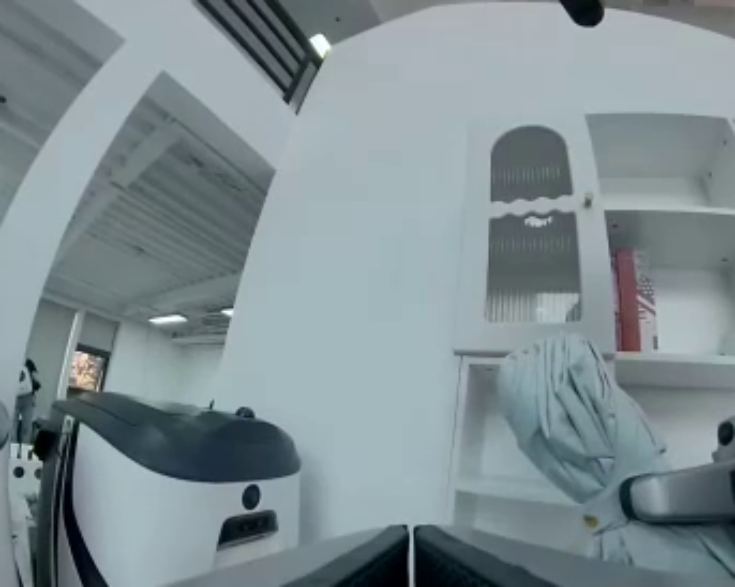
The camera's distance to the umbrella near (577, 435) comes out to 0.15 meters.
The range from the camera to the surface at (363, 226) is 1.27 meters.
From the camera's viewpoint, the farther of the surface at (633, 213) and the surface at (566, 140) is the surface at (566, 140).
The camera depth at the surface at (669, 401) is 0.52 meters.
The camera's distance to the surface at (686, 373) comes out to 0.44 meters.
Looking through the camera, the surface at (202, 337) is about 5.42 meters away.
